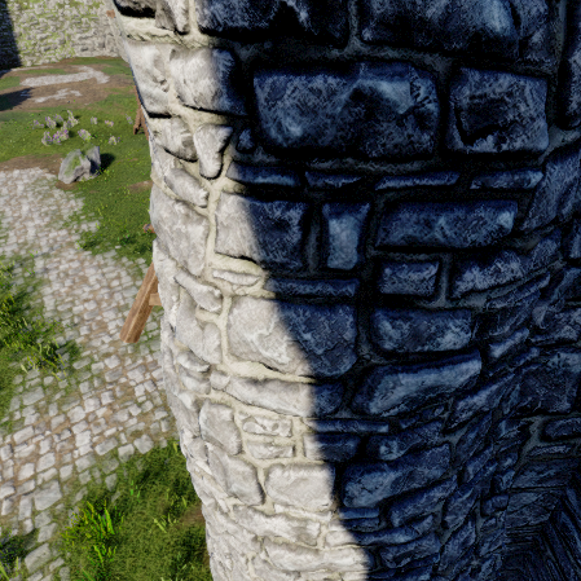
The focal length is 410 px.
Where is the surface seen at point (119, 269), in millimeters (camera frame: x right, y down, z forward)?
(-5417, -670, 13965)

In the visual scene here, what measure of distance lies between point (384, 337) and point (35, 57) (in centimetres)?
5857

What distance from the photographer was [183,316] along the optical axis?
2561 mm

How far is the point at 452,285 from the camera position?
2.04 metres

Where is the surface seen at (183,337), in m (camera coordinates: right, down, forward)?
(-0.64, 0.28, 2.59)

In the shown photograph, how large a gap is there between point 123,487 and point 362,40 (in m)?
8.37

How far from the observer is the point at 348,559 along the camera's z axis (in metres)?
3.21

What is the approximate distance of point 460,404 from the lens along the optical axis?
265cm

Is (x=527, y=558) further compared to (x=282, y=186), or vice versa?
(x=527, y=558)

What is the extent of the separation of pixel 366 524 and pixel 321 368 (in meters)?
1.48

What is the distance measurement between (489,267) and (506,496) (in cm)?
291

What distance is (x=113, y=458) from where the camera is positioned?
8309mm

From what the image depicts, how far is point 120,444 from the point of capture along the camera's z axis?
855 cm

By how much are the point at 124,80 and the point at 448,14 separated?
1764 inches

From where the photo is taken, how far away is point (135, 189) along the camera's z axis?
19258mm

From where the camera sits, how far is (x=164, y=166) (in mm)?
2182

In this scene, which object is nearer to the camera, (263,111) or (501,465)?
(263,111)

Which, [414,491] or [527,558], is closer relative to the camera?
[414,491]

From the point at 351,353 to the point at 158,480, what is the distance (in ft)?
22.6

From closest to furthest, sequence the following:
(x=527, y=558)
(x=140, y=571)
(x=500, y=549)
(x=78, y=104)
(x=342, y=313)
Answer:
(x=342, y=313) < (x=500, y=549) < (x=527, y=558) < (x=140, y=571) < (x=78, y=104)

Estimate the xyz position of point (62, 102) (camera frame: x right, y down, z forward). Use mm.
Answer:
(-18156, -15172, 35340)

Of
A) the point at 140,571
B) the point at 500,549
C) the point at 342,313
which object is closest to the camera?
the point at 342,313

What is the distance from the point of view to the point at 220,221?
6.69 feet
